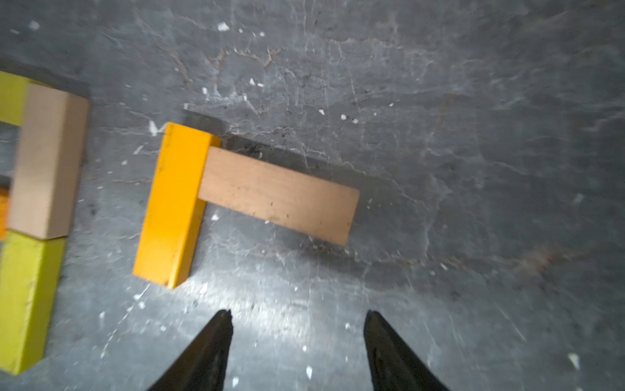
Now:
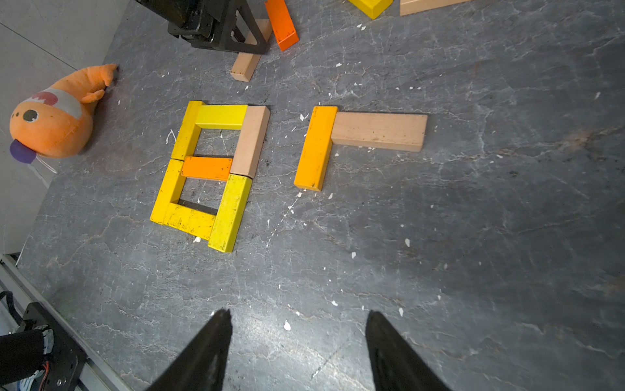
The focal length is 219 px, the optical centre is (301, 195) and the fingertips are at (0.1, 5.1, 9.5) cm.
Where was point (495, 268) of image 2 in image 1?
out of view
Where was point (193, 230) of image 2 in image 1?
out of view
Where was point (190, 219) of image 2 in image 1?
out of view
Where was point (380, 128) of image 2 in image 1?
[282, 199]
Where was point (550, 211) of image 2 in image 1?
[483, 352]
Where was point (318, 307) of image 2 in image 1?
out of view
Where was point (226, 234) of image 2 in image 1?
[15, 345]
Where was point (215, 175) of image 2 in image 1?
out of view
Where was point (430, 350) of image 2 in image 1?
out of view
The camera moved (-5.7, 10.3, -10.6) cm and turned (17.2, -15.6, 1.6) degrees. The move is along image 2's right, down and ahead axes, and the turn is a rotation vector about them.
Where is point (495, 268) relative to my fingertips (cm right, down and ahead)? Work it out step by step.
Match in image 1: out of view, so can't triangulate
Depth ≈ 17.7 cm
Right of the camera ≈ 15.8 cm
Down from the camera ≈ 5.5 cm
Offset = (right, down, depth) − fingertips = (15.8, 5.5, 17.7) − (0.1, 5.1, 9.5) = (15.7, 0.4, 8.2) cm
If I closed now, would that point be between the fingertips? no
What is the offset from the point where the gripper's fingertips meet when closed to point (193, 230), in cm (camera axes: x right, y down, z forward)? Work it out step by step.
Match in image 1: out of view, so can't triangulate
Depth ≈ 28.6 cm
Right of the camera ≈ -14.1 cm
Down from the camera ≈ 4.3 cm
Offset = (right, down, depth) − fingertips = (-14.1, 4.3, 28.6) − (0.1, 5.1, 9.5) = (-14.2, -0.8, 19.1) cm
If I closed now, would that point be between the fingertips? no
